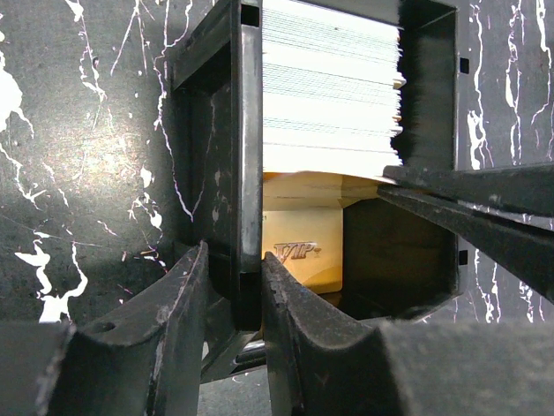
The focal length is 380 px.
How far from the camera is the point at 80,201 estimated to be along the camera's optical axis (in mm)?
169

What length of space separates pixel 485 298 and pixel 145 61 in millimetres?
317

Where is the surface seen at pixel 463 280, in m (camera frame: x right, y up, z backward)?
(0.087, -0.034, -0.188)

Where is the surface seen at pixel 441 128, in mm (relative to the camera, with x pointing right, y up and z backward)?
(77, 38, -189)

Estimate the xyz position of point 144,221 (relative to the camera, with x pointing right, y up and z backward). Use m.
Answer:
(-0.066, -0.007, -0.185)

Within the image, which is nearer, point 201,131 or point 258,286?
point 258,286

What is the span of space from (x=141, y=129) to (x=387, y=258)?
5.80 inches

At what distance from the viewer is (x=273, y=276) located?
0.373 ft

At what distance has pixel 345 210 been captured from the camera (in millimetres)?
242

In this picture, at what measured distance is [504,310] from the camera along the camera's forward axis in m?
0.347

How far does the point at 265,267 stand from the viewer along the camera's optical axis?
125mm

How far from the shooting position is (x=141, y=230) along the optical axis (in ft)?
0.604

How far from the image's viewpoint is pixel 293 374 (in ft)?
0.205

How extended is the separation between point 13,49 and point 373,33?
0.538 feet

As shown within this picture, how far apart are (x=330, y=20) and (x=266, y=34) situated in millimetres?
35

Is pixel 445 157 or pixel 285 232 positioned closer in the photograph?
pixel 445 157

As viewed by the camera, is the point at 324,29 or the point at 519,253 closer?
the point at 519,253

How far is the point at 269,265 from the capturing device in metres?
0.125

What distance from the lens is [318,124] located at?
172 mm

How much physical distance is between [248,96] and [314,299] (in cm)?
7.1

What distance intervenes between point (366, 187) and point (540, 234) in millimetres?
88

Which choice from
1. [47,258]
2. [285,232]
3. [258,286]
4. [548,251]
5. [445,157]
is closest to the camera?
[548,251]

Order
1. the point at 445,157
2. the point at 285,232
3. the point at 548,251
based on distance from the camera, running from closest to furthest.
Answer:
1. the point at 548,251
2. the point at 445,157
3. the point at 285,232
